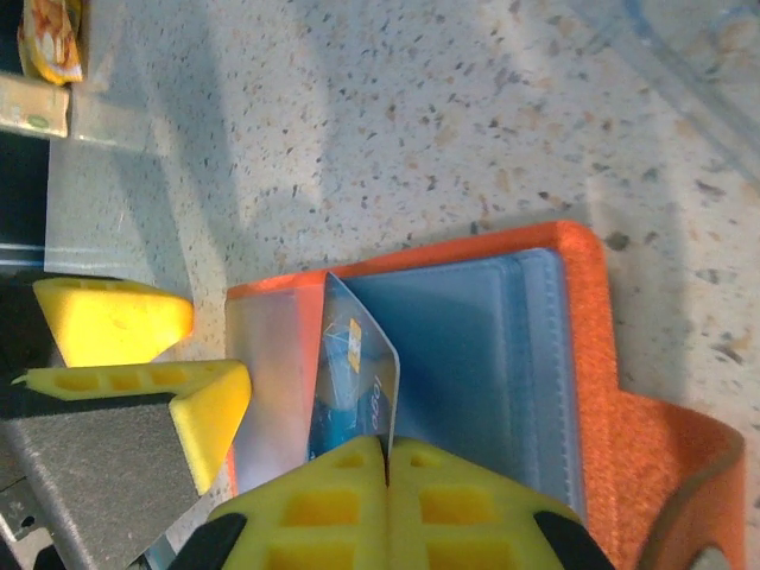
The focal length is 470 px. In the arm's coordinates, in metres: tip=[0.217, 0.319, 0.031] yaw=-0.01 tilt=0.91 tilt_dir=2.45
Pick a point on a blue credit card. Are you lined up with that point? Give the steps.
Blue credit card: at (354, 363)
Spot straight below the gripper: (437, 446)
Error right in the image ≈ -0.020 m
Error up in the image ≈ 0.018 m
Image right, in the arm's axes = (cos(yaw), sin(yaw)) = (cos(-0.01), sin(-0.01)) = (1.000, -0.010)
Image up, in the arm's axes = (-sin(yaw), cos(yaw)) = (0.010, 1.000)
Move = error right × image right + error up × image up = -0.020 × (1.000, -0.010) + 0.018 × (0.010, 1.000) = (-0.020, 0.018) m
Target = tip + move = (0.217, 0.319) + (-0.020, 0.018) = (0.197, 0.337) m
Distance to move = √((-0.020)² + 0.018²) = 0.027 m
Lined up (within 0.02 m)? 0.027 ≥ 0.02, so no
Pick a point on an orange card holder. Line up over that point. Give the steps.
Orange card holder: at (595, 356)
Spot straight below the gripper: (437, 446)
Error right in the image ≈ 0.035 m
Error up in the image ≈ 0.021 m
Image right, in the arm's axes = (cos(yaw), sin(yaw)) = (cos(-0.01), sin(-0.01)) = (1.000, -0.010)
Image up, in the arm's axes = (-sin(yaw), cos(yaw)) = (0.010, 1.000)
Move = error right × image right + error up × image up = 0.035 × (1.000, -0.010) + 0.021 × (0.010, 1.000) = (0.035, 0.021) m
Target = tip + move = (0.217, 0.319) + (0.035, 0.021) = (0.252, 0.340) m
Distance to move = √(0.035² + 0.021²) = 0.041 m
Lined up before moving (within 0.02 m)? 0.041 ≥ 0.02, so no
